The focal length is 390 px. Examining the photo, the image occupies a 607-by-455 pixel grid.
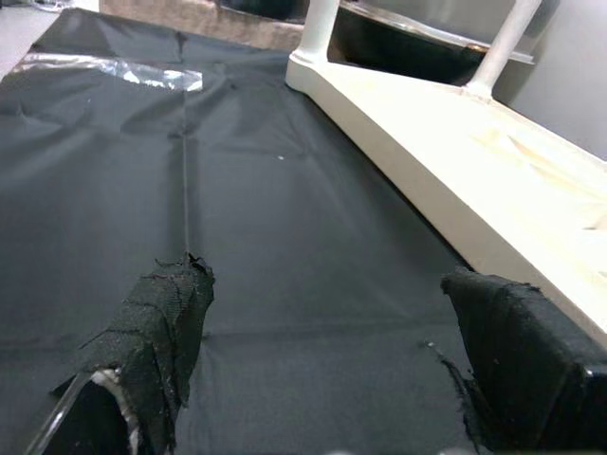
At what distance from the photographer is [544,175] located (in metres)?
0.448

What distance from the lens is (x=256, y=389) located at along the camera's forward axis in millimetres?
180

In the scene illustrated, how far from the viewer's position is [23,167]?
25.6 cm

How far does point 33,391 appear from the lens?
0.155 meters

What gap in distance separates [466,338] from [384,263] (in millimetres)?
186

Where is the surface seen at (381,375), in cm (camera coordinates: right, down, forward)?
(3.9, 7.9, 20.4)

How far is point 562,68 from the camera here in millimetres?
741

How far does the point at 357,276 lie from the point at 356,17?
2.081ft

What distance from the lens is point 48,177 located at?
10.01 inches

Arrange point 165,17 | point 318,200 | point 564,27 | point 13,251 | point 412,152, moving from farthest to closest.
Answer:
point 165,17, point 564,27, point 412,152, point 318,200, point 13,251

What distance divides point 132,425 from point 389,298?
0.681ft

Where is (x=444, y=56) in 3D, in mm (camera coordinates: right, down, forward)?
(250, -313, 702)

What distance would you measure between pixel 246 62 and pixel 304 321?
0.475 m

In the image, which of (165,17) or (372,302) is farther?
(165,17)

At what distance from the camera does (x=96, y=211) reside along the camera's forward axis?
0.794ft

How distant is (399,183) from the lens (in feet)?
1.226

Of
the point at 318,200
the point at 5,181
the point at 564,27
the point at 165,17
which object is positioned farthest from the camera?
the point at 165,17

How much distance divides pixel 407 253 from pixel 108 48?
0.433 meters

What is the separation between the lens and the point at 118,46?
48.0 centimetres

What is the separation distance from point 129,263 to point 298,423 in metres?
0.126

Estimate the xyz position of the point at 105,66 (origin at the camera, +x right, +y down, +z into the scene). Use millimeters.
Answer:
(-220, -176, 419)

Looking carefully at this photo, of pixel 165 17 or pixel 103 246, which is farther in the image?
pixel 165 17

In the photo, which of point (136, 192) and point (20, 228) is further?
point (136, 192)
